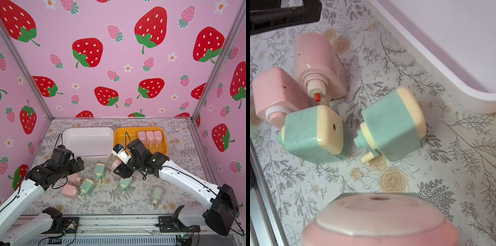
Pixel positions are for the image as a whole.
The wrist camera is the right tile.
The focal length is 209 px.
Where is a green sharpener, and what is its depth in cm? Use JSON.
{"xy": [313, 133], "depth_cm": 26.1}
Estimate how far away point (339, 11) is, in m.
0.419
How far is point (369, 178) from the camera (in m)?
0.309
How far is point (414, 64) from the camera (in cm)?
33.9
